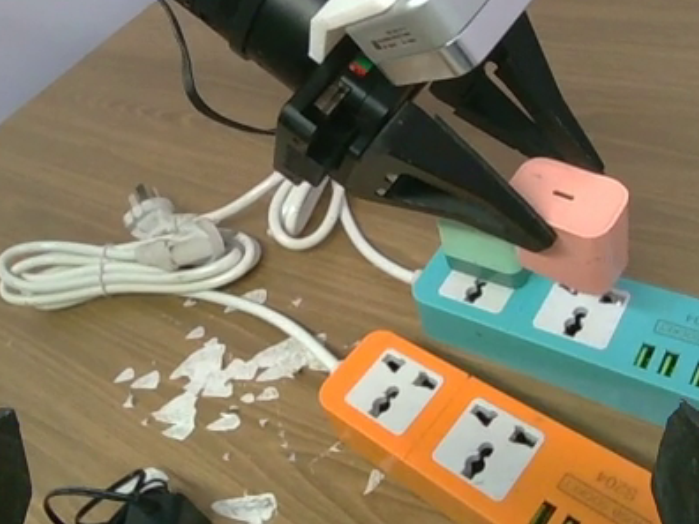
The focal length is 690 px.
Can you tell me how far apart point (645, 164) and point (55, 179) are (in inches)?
18.05

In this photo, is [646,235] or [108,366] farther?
[108,366]

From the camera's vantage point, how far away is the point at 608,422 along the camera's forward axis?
1.006 feet

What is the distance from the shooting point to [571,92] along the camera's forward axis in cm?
46.5

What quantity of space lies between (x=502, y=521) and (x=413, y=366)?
7.8cm

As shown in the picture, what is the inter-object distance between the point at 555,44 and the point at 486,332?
282 mm

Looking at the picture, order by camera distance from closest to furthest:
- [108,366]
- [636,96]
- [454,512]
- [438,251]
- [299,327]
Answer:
1. [454,512]
2. [438,251]
3. [299,327]
4. [108,366]
5. [636,96]

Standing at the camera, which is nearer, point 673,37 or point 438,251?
point 438,251

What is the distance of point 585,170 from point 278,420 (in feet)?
0.641

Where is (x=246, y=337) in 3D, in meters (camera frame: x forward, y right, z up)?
(0.397, -0.059, -0.043)

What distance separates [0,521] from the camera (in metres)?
0.091

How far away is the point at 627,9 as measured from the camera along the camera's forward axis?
0.512 m

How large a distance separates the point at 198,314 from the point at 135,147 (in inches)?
8.72

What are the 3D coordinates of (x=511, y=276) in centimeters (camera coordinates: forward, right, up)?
(32.2, 7.5, -0.6)

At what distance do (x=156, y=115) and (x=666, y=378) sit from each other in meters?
0.474

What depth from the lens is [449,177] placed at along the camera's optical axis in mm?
231

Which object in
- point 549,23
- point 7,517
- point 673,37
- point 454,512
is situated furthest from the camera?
point 549,23

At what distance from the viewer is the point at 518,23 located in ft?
0.762

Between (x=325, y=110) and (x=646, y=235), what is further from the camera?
(x=646, y=235)

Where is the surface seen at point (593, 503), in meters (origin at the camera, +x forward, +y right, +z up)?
(0.256, 0.088, -0.087)

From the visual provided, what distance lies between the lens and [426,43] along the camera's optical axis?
0.171 metres

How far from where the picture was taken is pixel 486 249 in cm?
31.7

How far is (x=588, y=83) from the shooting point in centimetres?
46.7
